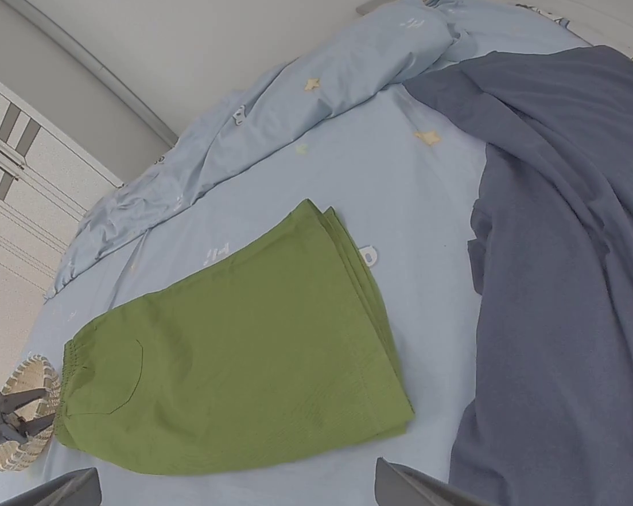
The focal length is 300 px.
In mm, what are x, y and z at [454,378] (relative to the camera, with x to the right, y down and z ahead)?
(101, 82, 196)

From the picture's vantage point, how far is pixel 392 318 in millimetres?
248

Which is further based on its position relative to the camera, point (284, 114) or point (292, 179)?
point (284, 114)

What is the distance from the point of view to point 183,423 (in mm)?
225

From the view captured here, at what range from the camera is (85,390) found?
31.7 cm

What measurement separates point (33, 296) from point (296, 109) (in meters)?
2.547

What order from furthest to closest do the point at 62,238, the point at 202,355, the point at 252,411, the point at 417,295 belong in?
the point at 62,238, the point at 202,355, the point at 417,295, the point at 252,411

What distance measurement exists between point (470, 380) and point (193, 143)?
76.8 cm

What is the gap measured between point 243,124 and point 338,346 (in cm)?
54.3

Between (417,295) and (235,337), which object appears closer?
(417,295)

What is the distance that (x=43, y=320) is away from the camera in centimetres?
81.9

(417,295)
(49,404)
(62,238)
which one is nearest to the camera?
(417,295)

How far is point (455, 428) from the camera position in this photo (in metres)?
0.172

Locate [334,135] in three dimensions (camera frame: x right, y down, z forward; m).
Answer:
(0.035, -0.191, 0.499)

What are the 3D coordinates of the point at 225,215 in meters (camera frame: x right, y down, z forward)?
(-0.155, -0.069, 0.508)

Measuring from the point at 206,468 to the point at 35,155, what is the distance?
159.2cm

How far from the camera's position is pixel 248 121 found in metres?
0.606

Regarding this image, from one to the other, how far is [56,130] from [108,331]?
1147 mm

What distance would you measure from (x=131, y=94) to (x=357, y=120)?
1.488 metres

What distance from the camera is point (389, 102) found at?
475 mm

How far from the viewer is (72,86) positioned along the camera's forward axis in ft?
3.544

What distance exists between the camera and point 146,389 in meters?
0.286

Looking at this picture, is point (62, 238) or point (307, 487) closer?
point (307, 487)
